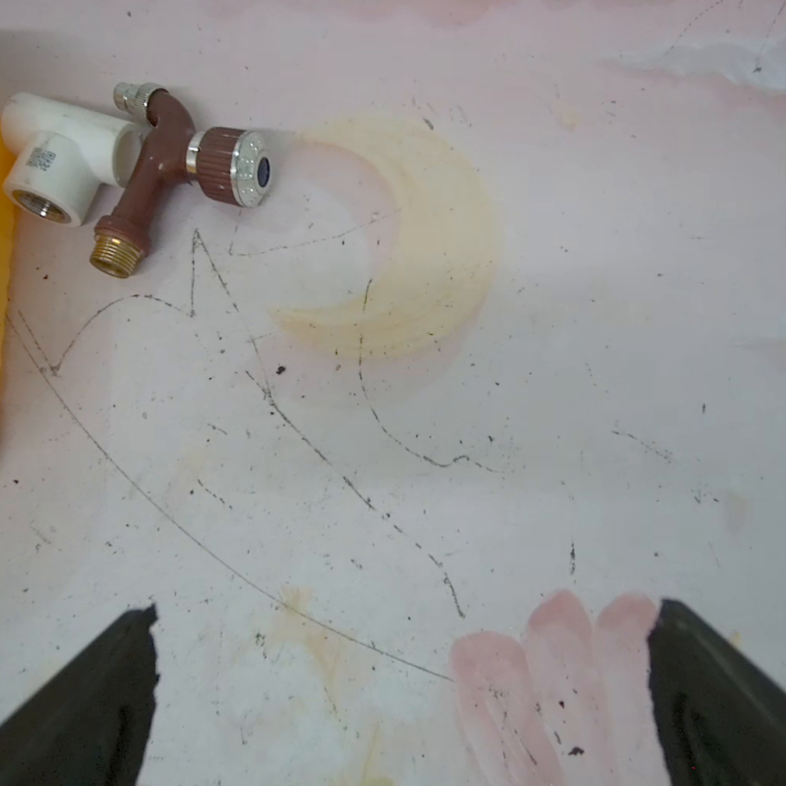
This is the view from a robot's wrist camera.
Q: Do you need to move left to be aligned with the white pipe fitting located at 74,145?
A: Yes.
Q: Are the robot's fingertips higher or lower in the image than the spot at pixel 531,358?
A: Lower.
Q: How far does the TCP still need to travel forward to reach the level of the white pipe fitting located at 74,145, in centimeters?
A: 22.2
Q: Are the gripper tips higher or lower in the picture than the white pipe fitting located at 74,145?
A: Lower.
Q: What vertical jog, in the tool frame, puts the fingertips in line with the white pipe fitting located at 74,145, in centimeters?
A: 4.8 up
